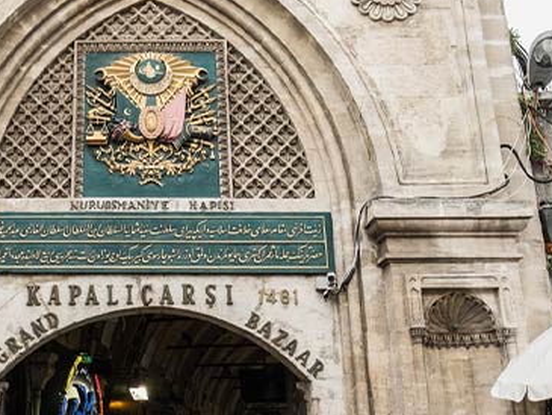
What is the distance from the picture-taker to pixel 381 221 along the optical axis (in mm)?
7332

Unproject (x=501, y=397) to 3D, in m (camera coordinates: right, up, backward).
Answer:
(1.85, -1.60, -6.21)

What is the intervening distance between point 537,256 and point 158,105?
14.0 ft

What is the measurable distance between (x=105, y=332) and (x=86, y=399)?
1151 mm

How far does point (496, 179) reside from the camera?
7.83 m

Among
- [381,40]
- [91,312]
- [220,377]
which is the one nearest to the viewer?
[91,312]

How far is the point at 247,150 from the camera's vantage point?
806 centimetres

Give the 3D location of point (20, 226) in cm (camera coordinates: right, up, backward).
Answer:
(-266, -18, -715)

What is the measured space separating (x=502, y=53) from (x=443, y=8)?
2.70 feet

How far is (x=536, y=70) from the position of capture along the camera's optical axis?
8.47 metres

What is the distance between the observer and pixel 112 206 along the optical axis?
24.5 ft

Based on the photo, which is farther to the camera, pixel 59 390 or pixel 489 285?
pixel 59 390

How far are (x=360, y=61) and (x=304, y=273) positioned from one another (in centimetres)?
245

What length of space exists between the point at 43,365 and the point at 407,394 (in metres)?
4.55

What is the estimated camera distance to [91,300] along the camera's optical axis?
22.9 ft

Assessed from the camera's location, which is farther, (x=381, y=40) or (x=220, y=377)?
(x=220, y=377)

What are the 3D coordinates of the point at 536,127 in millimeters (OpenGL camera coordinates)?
(2761, 830, -8397)

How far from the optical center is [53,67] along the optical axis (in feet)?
26.4

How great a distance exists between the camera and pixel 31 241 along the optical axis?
7113 mm

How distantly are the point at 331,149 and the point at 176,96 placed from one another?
5.98 feet

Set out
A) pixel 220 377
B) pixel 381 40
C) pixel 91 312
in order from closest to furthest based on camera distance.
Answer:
pixel 91 312
pixel 381 40
pixel 220 377

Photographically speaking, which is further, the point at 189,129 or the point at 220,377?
the point at 220,377

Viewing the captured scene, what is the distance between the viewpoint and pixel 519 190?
26.0ft
